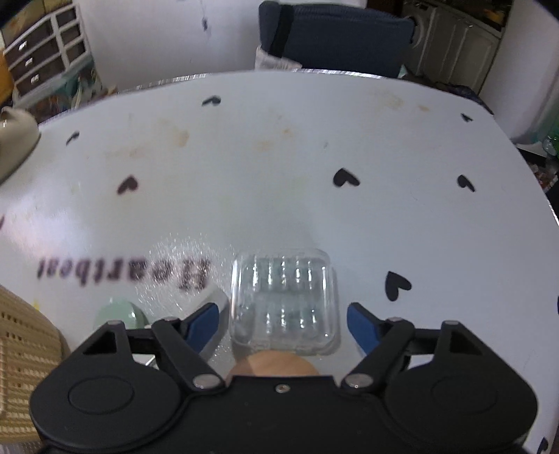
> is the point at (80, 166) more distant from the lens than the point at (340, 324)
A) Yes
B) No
A) Yes
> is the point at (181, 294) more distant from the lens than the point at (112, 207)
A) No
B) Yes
A) No
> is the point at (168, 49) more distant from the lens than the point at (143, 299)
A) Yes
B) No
A) Yes
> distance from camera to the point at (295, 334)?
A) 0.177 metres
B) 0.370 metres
A) 0.177 metres
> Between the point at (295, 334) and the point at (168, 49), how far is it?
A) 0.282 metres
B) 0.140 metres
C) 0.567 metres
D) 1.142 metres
D) 1.142 metres
